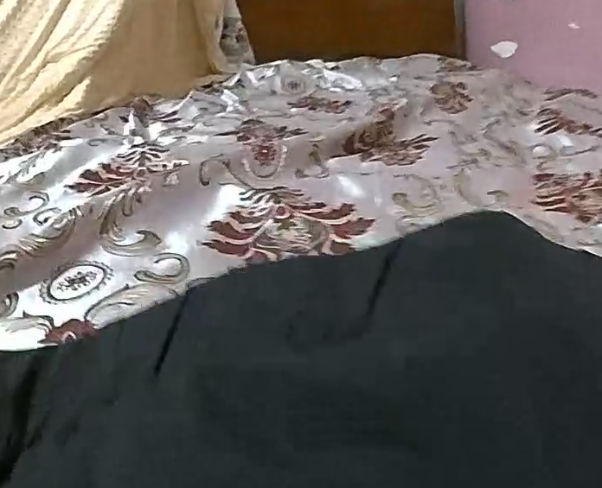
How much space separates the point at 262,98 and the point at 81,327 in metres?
0.917

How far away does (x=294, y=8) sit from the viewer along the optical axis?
1.459m

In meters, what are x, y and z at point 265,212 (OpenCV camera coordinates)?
(-0.035, -0.032, 0.531)

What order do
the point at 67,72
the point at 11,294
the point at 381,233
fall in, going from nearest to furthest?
the point at 11,294 → the point at 381,233 → the point at 67,72

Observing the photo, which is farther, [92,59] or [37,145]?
[92,59]

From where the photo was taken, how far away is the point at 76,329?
33.6 cm

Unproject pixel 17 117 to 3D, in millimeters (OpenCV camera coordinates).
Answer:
(-508, -257, 862)

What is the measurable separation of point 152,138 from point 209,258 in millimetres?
492

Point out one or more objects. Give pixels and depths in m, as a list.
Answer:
- floral satin cover (272, 193): 0.561 m
- dark garment (325, 453): 0.122 m

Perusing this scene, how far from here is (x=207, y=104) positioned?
1.105 metres

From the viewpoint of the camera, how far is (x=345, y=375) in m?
0.138

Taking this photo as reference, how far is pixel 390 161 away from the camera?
26.18 inches

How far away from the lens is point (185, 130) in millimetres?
908

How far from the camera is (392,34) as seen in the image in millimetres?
1563

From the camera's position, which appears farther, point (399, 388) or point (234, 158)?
point (234, 158)

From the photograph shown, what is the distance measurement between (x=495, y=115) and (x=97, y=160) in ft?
2.253

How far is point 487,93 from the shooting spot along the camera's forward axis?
3.490ft

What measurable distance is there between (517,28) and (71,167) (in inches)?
51.77
